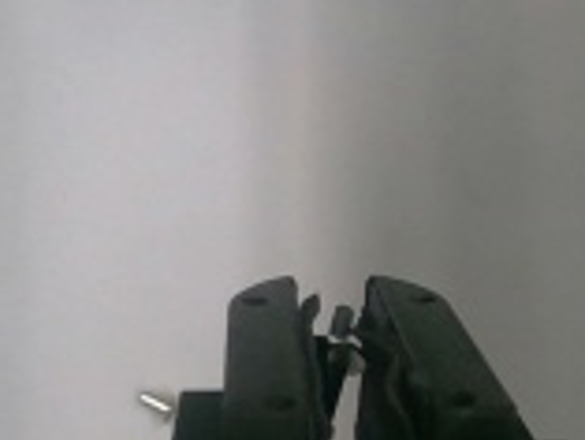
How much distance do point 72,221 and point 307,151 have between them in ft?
0.25

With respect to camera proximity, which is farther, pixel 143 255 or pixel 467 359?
pixel 143 255

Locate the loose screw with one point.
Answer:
(158,400)

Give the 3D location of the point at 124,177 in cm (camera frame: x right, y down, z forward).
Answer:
(-5.2, -1.3, 25.0)

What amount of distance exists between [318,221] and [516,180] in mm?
66

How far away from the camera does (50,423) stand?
0.786 ft

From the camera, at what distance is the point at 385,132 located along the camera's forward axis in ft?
0.86

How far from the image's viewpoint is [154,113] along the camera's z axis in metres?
0.25

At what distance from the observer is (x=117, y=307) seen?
0.806ft

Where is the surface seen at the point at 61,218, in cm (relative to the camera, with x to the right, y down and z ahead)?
(-7.1, 0.0, 24.6)

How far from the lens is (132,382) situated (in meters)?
0.24

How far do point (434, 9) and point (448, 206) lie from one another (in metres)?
0.06

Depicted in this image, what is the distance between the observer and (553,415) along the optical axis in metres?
0.26

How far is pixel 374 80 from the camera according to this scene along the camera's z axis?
0.26 metres

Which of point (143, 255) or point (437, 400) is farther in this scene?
point (143, 255)

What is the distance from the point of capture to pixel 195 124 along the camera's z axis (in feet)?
0.83

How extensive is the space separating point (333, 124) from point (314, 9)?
37mm

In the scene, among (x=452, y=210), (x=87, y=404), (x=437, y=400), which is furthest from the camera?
(x=452, y=210)

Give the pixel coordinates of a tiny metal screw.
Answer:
(340, 318)
